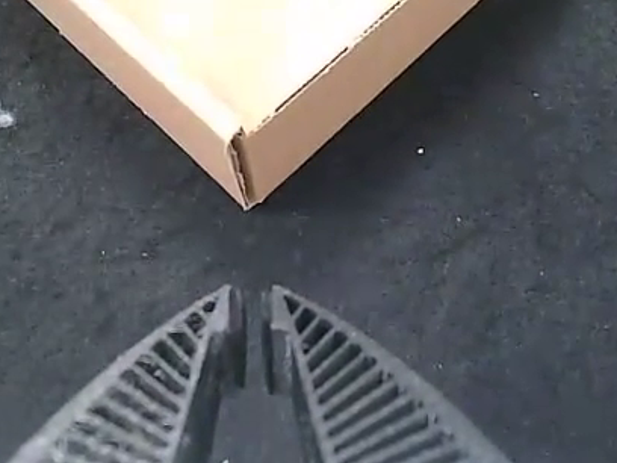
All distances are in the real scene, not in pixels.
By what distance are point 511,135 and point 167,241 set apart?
0.397 ft

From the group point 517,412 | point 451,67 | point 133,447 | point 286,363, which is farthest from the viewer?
point 451,67

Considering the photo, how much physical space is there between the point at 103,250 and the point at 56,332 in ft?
0.096

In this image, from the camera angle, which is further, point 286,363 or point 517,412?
point 517,412

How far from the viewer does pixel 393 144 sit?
0.765 ft

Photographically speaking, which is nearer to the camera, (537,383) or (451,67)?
(537,383)

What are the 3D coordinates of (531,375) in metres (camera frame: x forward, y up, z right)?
(0.206, -0.043, 0.066)

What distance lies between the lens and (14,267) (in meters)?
0.222

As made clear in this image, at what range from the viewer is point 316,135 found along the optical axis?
0.219 meters

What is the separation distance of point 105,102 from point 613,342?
0.185 metres

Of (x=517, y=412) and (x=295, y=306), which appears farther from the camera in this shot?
(x=517, y=412)

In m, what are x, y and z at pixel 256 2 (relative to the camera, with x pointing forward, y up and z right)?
(0.251, 0.085, -0.019)

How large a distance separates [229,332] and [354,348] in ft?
0.074

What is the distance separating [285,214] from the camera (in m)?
0.226

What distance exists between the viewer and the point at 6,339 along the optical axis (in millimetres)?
214

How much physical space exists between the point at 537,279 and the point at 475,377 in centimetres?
3.7

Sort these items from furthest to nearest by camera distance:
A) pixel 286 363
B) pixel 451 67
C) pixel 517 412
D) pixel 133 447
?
pixel 451 67 → pixel 517 412 → pixel 286 363 → pixel 133 447

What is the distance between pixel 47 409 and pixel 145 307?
4.1 cm

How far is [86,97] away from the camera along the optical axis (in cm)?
24.2

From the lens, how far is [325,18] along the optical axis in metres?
0.248

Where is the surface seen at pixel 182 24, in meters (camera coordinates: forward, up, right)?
(0.249, 0.076, -0.046)

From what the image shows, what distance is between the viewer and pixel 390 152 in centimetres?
23.2

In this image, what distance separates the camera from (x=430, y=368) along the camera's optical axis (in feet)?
0.680
